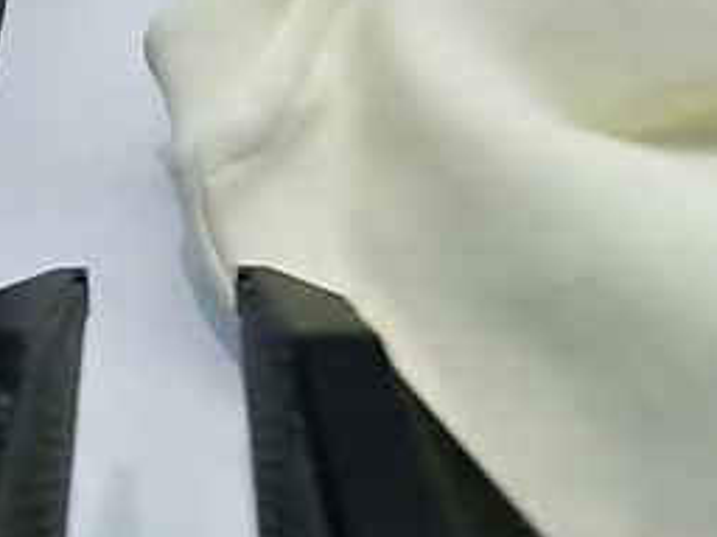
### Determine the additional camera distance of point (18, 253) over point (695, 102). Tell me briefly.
Roughly 20 mm.

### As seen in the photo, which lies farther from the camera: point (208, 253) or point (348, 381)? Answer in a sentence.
Point (208, 253) is further away.

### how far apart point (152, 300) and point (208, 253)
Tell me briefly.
About 15 mm.

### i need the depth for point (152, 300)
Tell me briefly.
Approximately 129 mm.

